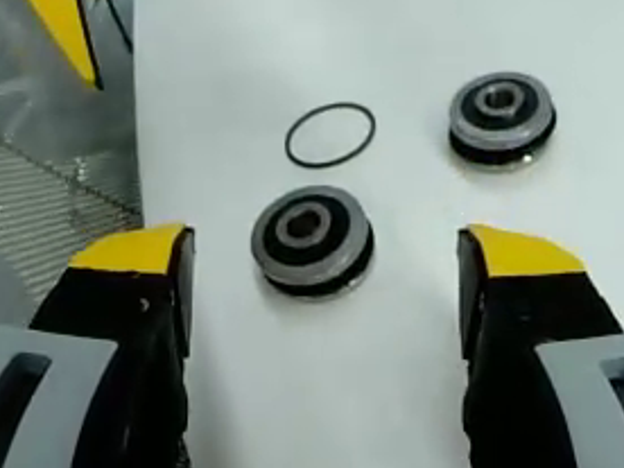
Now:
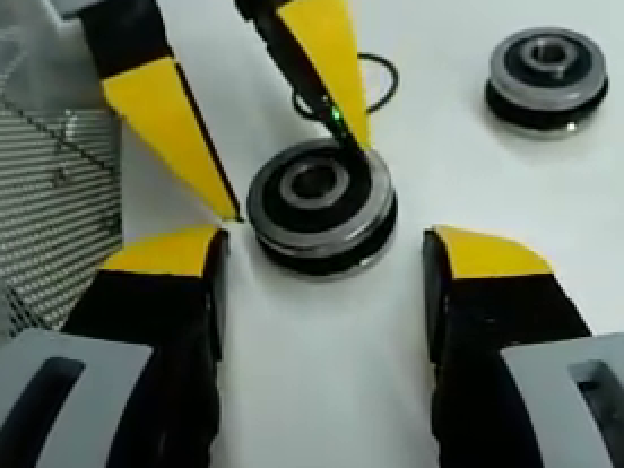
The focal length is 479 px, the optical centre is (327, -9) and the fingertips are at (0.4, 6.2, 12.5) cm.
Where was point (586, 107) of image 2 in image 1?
[537, 141]
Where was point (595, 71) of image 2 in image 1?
[543, 108]
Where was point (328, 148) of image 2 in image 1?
[314, 194]
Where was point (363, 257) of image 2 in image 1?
[350, 280]
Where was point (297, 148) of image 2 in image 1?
[289, 195]
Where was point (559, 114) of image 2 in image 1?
[512, 151]
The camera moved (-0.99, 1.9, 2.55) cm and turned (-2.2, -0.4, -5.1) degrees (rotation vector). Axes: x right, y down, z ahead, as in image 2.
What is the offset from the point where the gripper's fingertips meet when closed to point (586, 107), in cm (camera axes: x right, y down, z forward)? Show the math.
Same point in image 1: (537, 141)
Lens distortion: too large to triangulate
Estimated depth ≈ 13.5 cm
Right of the camera ≈ 8.3 cm
Down from the camera ≈ 3.7 cm
From the fingertips = (right, down, depth) - fingertips = (8.3, 3.7, 13.5) - (0.4, 6.2, 12.5) = (7.9, -2.5, 1.0) cm
Between the fingers? no
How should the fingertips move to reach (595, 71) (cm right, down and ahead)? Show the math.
Same point in image 1: (543, 108)
Lens distortion: too large to triangulate
Estimated depth ≈ 13.9 cm
Right of the camera ≈ 8.8 cm
Down from the camera ≈ 2.6 cm
From the fingertips = (right, down, depth) - fingertips = (8.8, 2.6, 13.9) - (0.4, 6.2, 12.5) = (8.4, -3.6, 1.4) cm
Between the fingers? no
